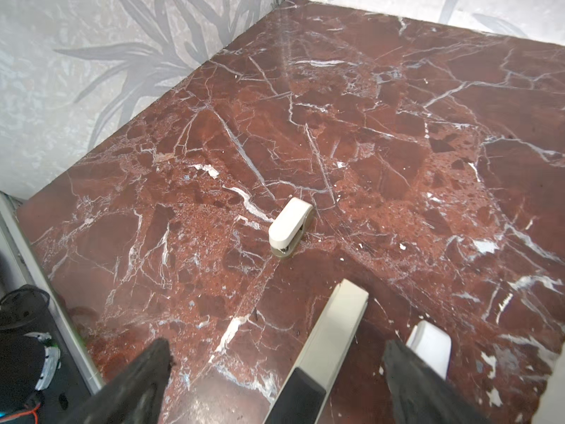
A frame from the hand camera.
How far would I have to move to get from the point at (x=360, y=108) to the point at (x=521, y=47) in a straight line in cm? 26.8 cm
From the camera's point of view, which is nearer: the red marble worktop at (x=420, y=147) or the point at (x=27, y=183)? the red marble worktop at (x=420, y=147)
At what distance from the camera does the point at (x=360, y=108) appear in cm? 37.1 cm
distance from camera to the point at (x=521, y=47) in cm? 38.8 cm
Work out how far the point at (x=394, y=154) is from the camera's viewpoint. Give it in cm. 32.0 cm
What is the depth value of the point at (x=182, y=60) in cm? 52.3 cm
